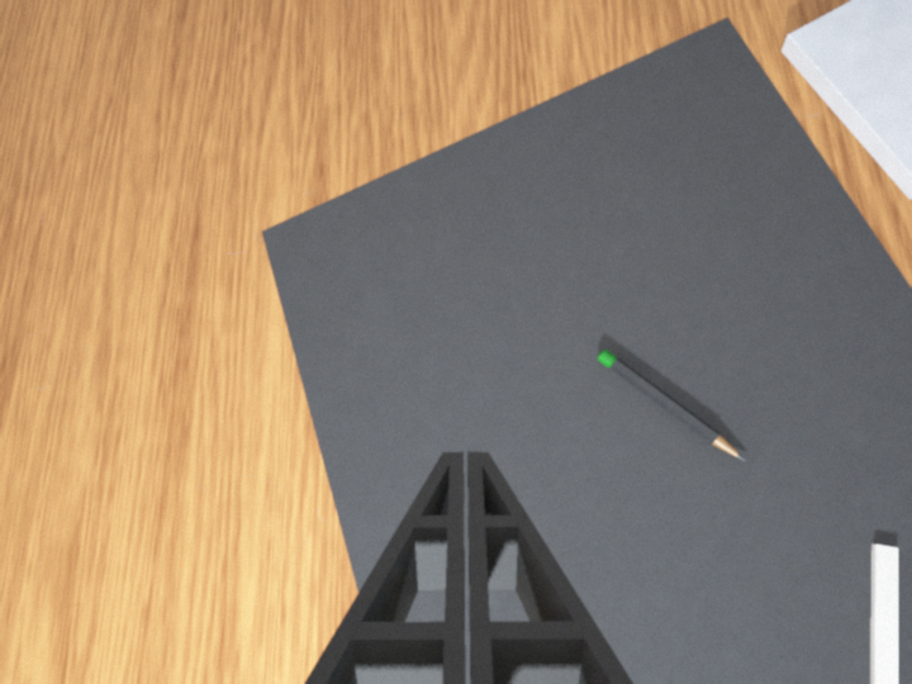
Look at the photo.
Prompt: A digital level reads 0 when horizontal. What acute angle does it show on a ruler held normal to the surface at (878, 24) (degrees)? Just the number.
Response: 90

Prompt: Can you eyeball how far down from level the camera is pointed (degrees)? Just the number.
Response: 69

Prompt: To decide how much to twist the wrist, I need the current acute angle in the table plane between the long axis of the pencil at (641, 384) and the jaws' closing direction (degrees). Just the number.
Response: 42

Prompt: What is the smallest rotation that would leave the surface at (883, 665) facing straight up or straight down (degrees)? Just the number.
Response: 0

